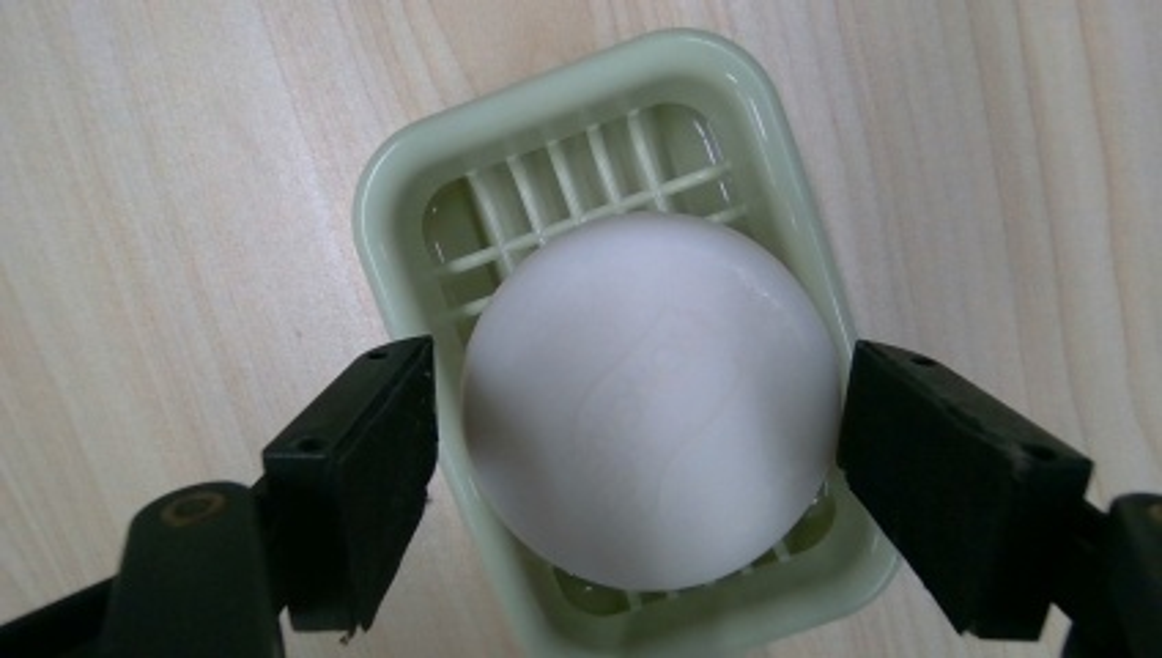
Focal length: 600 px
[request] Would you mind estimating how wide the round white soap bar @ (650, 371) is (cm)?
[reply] Something like 5.3 cm.
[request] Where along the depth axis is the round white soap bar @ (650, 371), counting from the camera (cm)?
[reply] About 9.4 cm.
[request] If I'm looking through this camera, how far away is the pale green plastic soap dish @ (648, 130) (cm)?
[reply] Around 13.1 cm.
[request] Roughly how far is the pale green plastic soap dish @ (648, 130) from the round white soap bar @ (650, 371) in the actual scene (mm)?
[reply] They're about 63 mm apart.
